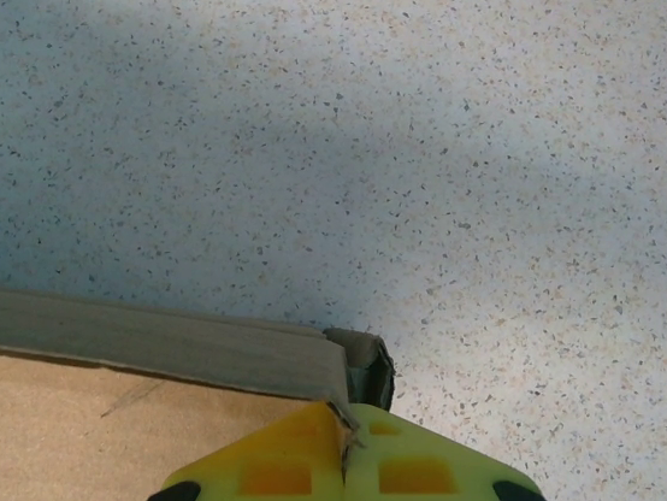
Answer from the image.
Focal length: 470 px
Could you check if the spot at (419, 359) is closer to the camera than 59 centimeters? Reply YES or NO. YES
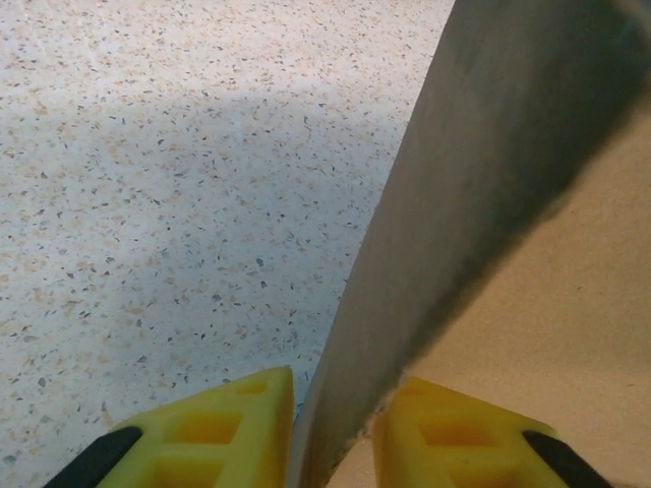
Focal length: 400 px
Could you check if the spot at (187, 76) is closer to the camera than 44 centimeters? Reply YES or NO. YES
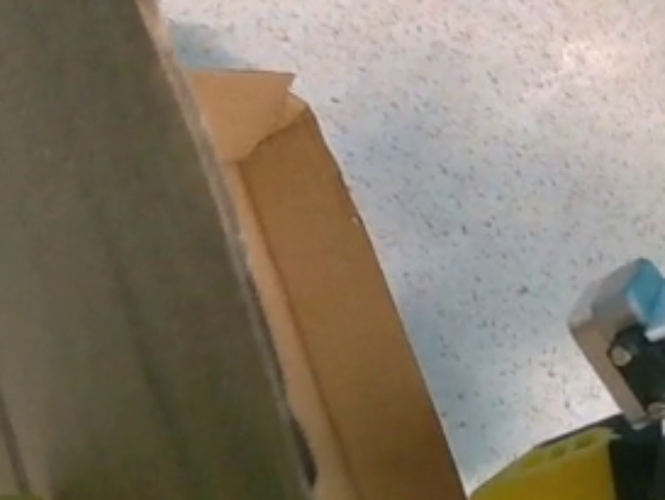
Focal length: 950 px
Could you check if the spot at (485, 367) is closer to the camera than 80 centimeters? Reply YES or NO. YES
